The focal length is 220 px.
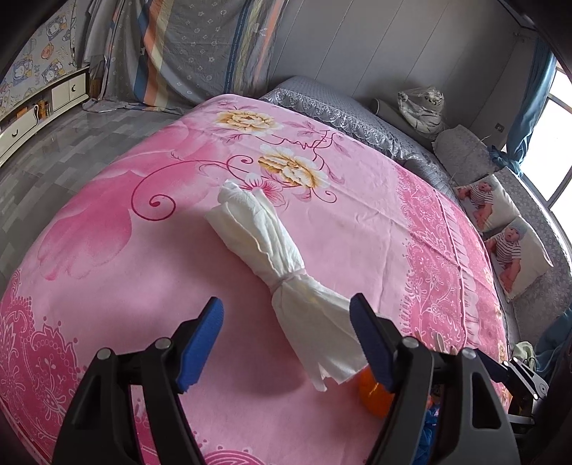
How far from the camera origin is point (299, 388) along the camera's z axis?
0.413 ft

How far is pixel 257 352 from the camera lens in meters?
0.134

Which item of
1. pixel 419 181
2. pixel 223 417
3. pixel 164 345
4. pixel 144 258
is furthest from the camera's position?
pixel 419 181

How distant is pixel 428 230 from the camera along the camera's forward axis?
1.015ft

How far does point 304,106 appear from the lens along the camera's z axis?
1.065 m

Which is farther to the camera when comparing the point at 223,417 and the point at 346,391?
the point at 346,391

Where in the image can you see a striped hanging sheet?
(186, 54)

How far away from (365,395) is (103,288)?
0.205 m

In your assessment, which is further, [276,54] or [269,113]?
[276,54]

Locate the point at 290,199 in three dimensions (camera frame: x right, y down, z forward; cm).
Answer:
(0.4, -4.8, 23.5)

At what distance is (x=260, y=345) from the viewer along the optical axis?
0.138m

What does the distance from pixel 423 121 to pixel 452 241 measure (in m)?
1.915

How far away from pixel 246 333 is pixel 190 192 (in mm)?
143

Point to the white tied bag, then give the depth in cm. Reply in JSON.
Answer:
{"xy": [272, 265], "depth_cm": 14.8}

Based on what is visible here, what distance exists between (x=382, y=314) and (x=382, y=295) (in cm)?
2.1

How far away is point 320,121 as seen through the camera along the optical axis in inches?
44.10

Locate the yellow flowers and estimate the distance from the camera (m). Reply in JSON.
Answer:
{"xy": [290, 168], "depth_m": 0.272}

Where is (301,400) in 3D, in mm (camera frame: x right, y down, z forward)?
(10, 106, 120)

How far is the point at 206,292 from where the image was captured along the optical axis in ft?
0.488

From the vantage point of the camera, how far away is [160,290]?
136mm
